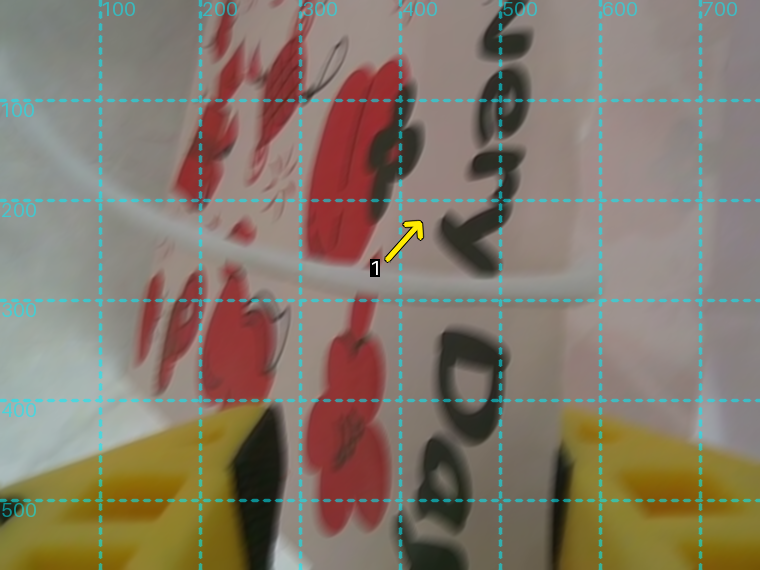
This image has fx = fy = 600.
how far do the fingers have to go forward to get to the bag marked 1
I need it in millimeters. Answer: about 23 mm
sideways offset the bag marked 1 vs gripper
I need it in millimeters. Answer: 3 mm right
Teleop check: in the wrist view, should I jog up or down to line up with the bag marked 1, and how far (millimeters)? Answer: 25 mm up
